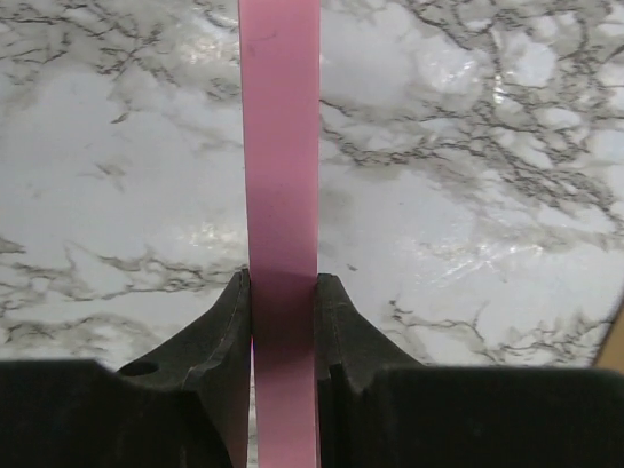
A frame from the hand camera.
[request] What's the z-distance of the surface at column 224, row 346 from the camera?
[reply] 3.4 in
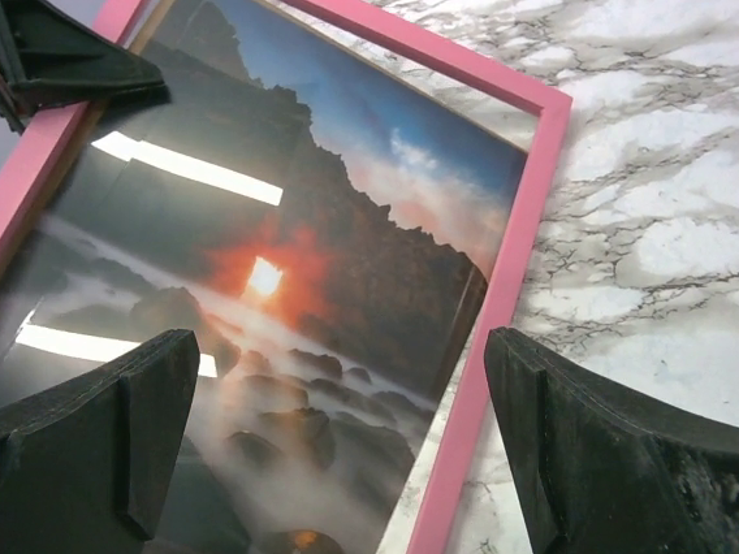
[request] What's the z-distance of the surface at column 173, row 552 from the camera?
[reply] 11.4 in
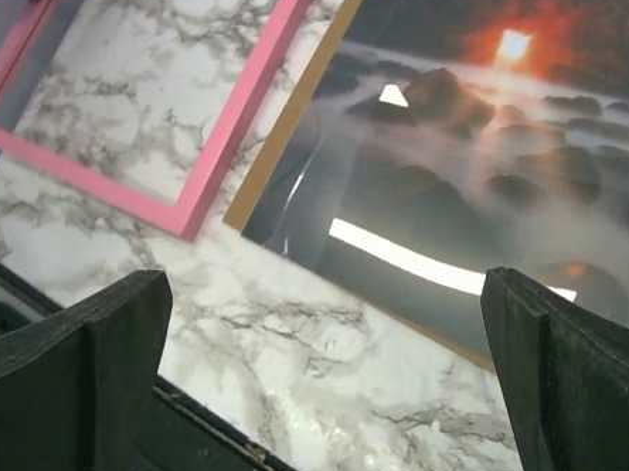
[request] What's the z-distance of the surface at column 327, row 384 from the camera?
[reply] 15.8 in
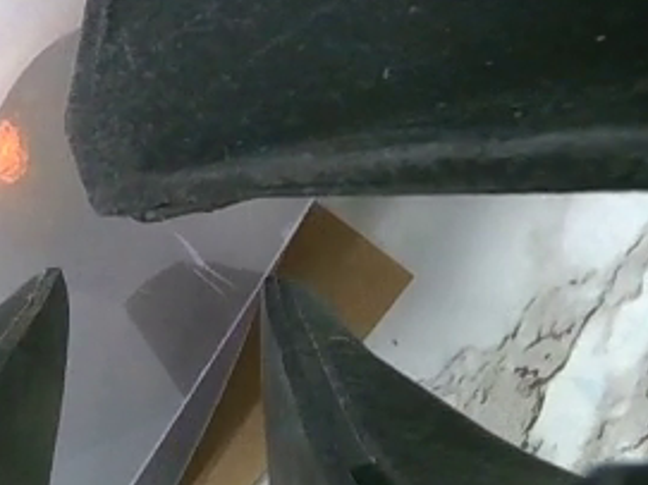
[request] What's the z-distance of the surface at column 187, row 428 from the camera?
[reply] 7.6 in
